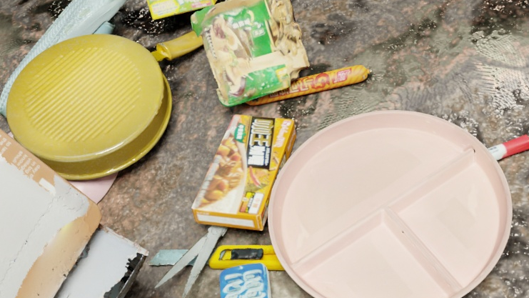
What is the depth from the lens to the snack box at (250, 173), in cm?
71.6
